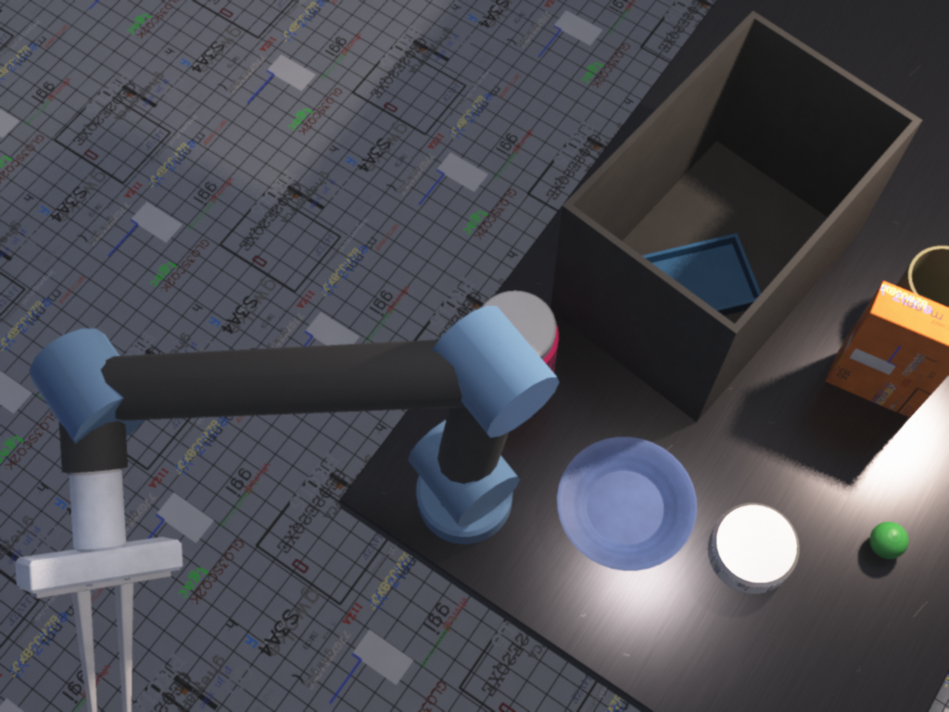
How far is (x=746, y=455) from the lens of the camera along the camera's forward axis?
128.0 cm

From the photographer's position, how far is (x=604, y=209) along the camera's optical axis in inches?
48.94

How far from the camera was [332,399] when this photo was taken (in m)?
1.016

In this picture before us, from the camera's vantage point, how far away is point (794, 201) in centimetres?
140.0

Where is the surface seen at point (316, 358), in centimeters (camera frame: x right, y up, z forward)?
(-13.0, -0.2, 102.0)

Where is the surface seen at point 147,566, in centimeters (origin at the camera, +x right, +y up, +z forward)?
(-28.8, -18.6, 109.1)

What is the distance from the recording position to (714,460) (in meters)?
1.278

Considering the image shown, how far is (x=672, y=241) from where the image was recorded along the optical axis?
1380 mm

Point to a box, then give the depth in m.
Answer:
[895,351], 1.198 m

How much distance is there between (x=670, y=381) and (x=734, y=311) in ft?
0.430

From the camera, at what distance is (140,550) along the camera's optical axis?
1087 mm

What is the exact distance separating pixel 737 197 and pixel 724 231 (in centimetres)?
4.8

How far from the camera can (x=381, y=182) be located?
2.229 metres

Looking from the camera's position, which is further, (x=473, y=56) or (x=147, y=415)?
(x=473, y=56)

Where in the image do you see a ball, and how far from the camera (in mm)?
[889, 540], 1207 mm

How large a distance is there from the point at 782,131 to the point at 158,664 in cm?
121.2

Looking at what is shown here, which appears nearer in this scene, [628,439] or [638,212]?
[628,439]

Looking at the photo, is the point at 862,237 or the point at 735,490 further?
the point at 862,237

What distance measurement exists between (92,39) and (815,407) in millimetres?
1657
